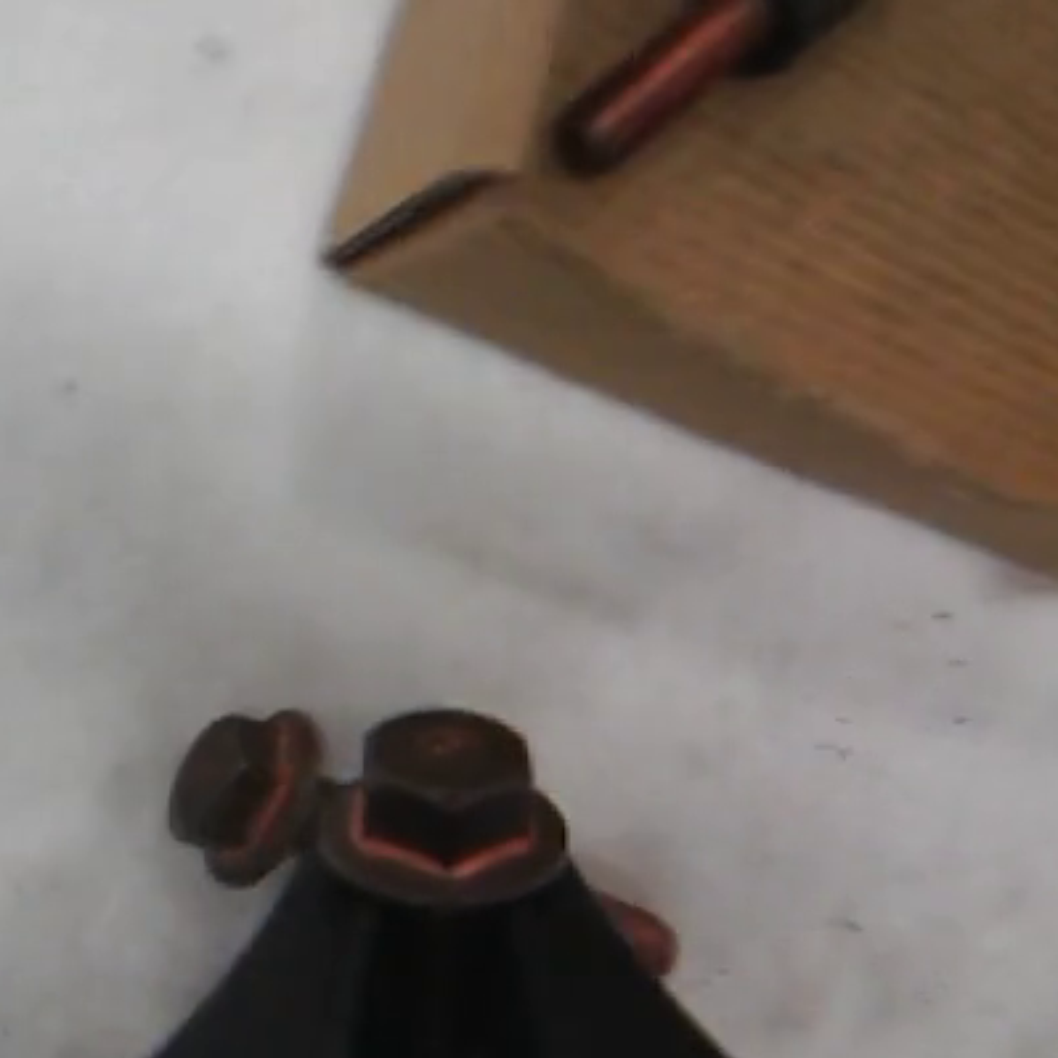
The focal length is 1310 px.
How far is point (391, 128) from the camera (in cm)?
14.7
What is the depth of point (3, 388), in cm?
13.9
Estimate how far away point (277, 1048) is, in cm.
8.0
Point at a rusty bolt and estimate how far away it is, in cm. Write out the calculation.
Location: (242, 802)
Edge pixels: (245, 717), (245, 884)
Apparent span = 884 - 717 = 167 px
Actual span: about 1.8 cm
Depth = focal length * actual span / apparent span = 1310 * 1.8 / 167 = 14.1 cm
